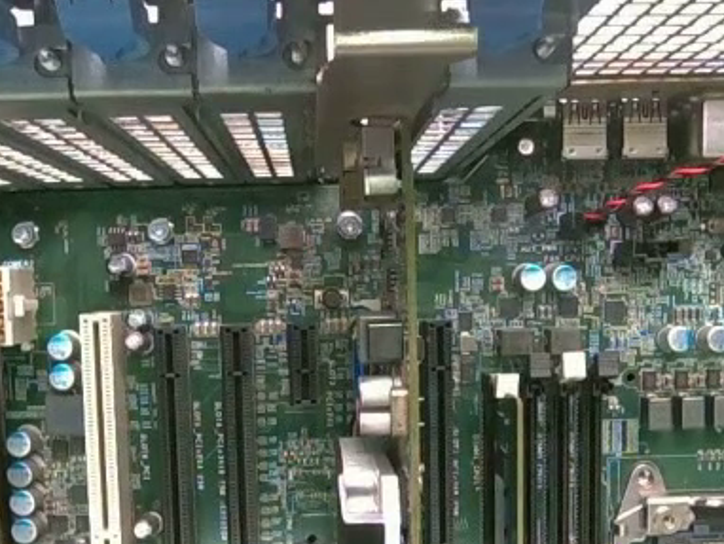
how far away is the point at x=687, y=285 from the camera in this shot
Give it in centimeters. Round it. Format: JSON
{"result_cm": 24}

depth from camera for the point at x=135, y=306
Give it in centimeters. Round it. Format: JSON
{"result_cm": 23}

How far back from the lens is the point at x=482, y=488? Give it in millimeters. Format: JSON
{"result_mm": 233}

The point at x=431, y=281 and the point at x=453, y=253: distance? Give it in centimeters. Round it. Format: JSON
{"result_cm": 1}

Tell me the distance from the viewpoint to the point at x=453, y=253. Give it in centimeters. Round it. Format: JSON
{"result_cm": 24}

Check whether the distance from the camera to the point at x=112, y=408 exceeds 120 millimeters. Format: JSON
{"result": true}

